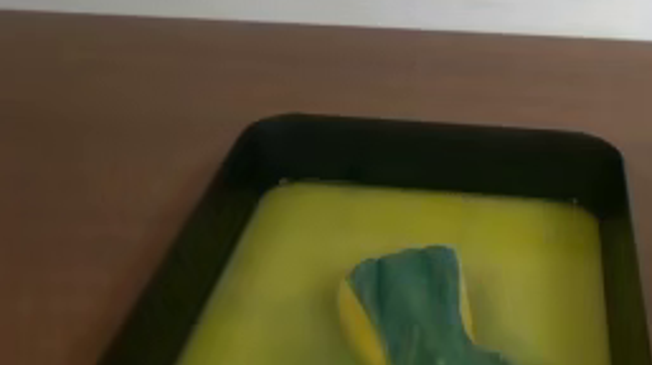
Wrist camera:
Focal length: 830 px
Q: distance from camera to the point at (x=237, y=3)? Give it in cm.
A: About 63.6 centimeters.
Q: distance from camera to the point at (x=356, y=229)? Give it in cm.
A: About 40.4 centimeters.
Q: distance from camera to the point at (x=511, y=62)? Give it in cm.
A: About 55.6 centimeters.
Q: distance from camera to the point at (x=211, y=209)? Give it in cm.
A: About 38.2 centimeters.
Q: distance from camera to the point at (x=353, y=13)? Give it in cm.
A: About 61.9 centimeters.
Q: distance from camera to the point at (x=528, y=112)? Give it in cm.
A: About 49.6 centimeters.
